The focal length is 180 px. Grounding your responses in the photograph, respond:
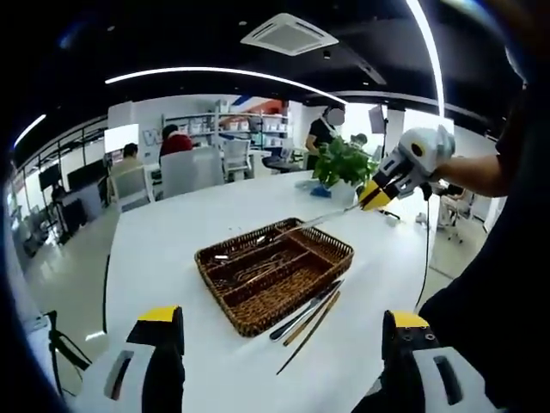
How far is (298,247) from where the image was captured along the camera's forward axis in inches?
19.28

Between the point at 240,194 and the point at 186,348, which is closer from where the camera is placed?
the point at 186,348

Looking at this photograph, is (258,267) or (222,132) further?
(222,132)

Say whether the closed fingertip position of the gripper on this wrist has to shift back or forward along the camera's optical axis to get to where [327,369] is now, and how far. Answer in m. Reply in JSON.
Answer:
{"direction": "forward", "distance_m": 0.099}

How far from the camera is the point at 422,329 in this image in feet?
0.20

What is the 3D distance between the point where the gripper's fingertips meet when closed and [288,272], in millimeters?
305

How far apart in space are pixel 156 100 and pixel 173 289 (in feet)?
19.53

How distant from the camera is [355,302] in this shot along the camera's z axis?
0.36 metres

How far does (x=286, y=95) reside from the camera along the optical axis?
5190 mm

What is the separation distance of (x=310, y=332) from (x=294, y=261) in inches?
6.94

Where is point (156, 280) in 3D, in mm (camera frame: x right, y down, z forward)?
(-335, 152, 370)

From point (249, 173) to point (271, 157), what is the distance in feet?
3.66

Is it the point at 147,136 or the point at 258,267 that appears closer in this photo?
the point at 258,267

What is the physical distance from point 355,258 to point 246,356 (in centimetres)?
40.2

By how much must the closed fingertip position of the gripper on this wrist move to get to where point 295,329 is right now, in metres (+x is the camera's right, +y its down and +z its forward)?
(0.023, 0.153, 0.177)

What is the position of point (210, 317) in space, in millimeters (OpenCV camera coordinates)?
(-150, 192, 311)

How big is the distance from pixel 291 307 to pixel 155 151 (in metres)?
5.75

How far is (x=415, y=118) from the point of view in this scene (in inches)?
127.08

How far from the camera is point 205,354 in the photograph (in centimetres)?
23.4

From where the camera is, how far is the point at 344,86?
3.91 m

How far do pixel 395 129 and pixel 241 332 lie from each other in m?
5.52

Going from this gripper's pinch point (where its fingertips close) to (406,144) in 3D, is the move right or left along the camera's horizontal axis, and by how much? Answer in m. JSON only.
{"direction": "right", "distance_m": 0.194}

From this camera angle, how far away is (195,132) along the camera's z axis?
4481mm

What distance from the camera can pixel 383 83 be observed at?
9.244ft

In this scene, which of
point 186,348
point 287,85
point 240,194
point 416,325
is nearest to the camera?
point 416,325

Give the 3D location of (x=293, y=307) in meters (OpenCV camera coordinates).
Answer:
(0.018, 0.169, 0.333)

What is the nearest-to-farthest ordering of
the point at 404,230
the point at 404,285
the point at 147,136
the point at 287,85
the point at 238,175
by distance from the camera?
the point at 404,285 → the point at 404,230 → the point at 238,175 → the point at 147,136 → the point at 287,85
